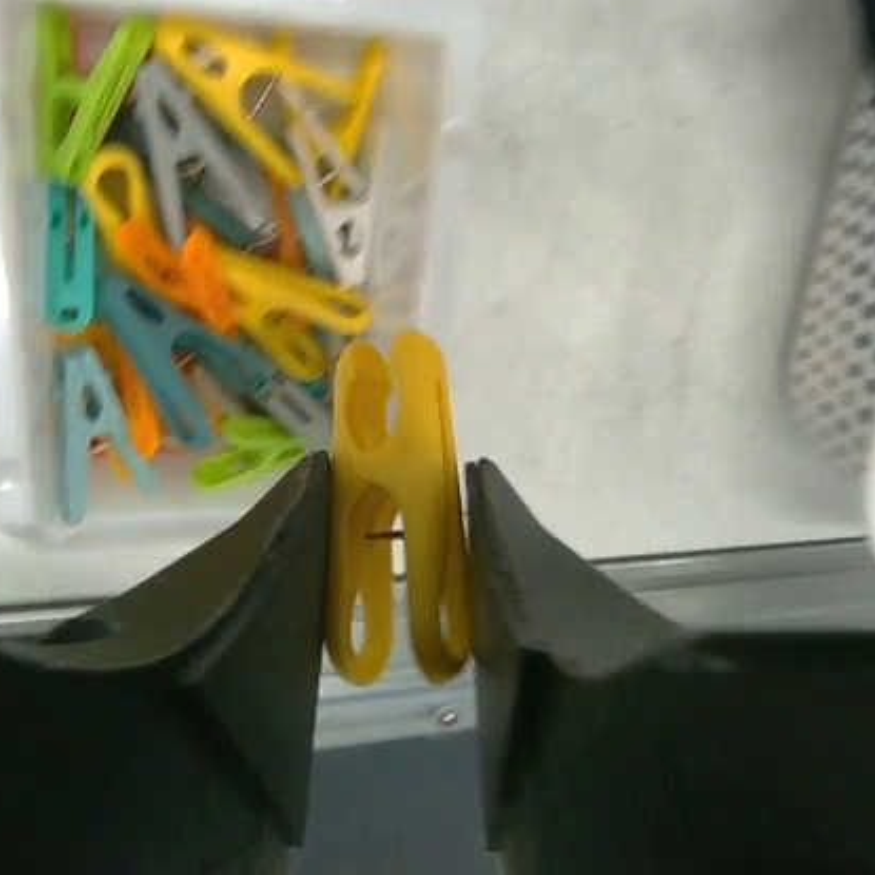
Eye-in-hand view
Is it true that the teal clip @ (72,241) is anywhere but the left half of the image?
No.
Suppose the picture is rotated 360 degrees. Which side of the gripper would the teal clip @ (72,241) then be on, right or left?
Left.
If the true camera distance of the yellow clip @ (386,473) were mistakenly recorded as the distance of the teal clip @ (72,241), would the recorded value for the teal clip @ (72,241) be too high or too low?
Too low.
Using a camera frame where z increases straight out from the lens, is the z value of the teal clip @ (72,241) larger than that of the yellow clip @ (386,473)?
Yes.
